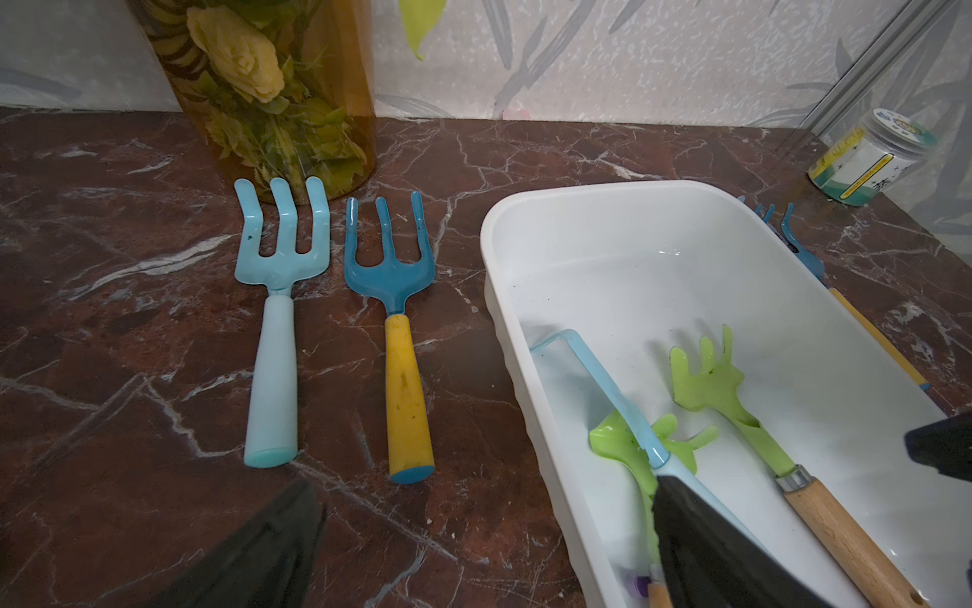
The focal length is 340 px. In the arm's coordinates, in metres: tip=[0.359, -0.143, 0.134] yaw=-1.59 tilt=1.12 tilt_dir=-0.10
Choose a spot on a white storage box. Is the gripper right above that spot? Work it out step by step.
White storage box: at (579, 192)
Spot straight below the gripper: (448, 534)
Gap right in the picture ≈ 0.083 m
Gap up in the picture ≈ 0.206 m
Picture right, in the arm's axes = (cos(yaw), sin(yaw)) = (cos(-1.59), sin(-1.59)) = (-0.019, -1.000)
Picture up, in the arm's axes = (-sin(yaw), cos(yaw)) = (1.000, -0.019)
Move = gap right × picture right + gap up × picture up = 0.083 × (-0.019, -1.000) + 0.206 × (1.000, -0.019) = (0.204, -0.087) m
Goal = tip + move = (0.359, -0.143) + (0.204, -0.087) = (0.563, -0.230) m
Length of the move = √(0.204² + (-0.087)²) = 0.222 m
Lined up (within 0.02 m)? 0.222 ≥ 0.02, so no
